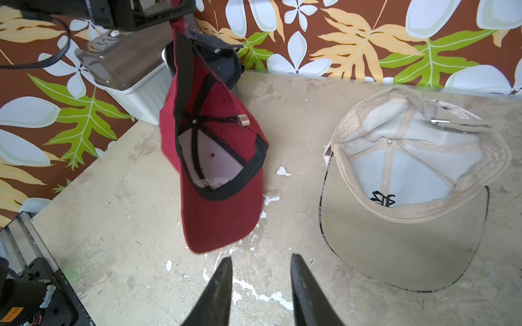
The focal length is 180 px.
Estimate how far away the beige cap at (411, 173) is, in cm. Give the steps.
Physical size ≈ 26.3 cm
Opposite edges: (373, 277), (439, 100)
Apparent size = sqrt((439 - 373)^2 + (277 - 100)^2) = 189 px
Depth = focal length * physical size / apparent size = 180 * 26.3 / 189 = 25.0 cm
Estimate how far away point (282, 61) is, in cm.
62.6
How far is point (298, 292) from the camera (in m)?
0.08
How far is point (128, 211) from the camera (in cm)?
42.8
